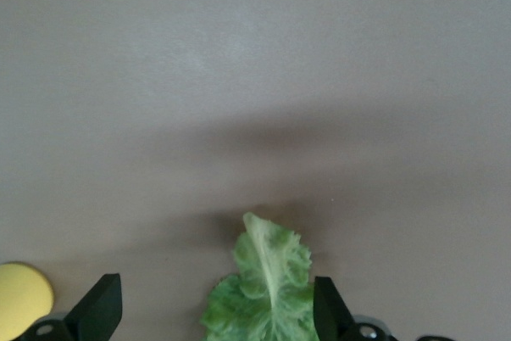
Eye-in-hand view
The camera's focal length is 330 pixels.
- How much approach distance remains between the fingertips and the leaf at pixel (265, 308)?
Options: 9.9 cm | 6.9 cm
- 9.9 cm
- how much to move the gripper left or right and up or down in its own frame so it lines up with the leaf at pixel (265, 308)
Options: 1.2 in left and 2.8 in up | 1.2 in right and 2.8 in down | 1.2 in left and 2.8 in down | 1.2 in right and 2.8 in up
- 1.2 in right and 2.8 in down
